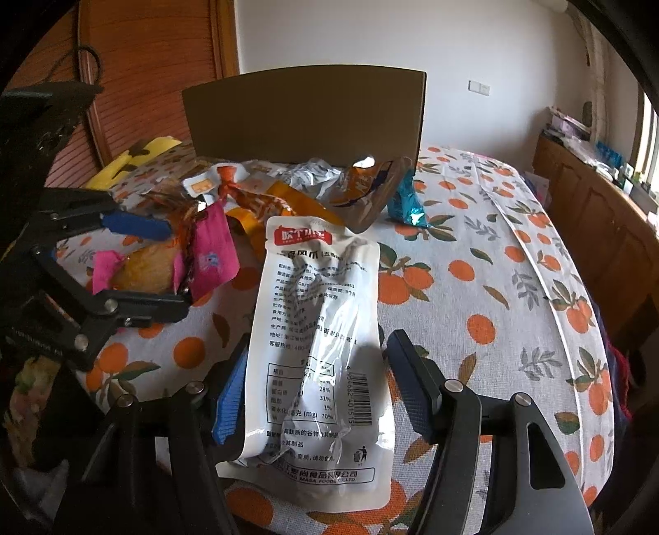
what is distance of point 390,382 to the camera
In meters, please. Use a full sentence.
Point 390,382 appears at a camera distance of 0.11 meters.
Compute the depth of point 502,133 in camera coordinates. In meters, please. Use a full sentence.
From where the picture was taken, point 502,133 is about 1.38 meters away.
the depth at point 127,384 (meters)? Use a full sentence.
Point 127,384 appears at a camera distance of 0.10 meters.
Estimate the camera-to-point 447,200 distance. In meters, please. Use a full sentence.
The range from the camera to point 447,200 is 0.22 meters.
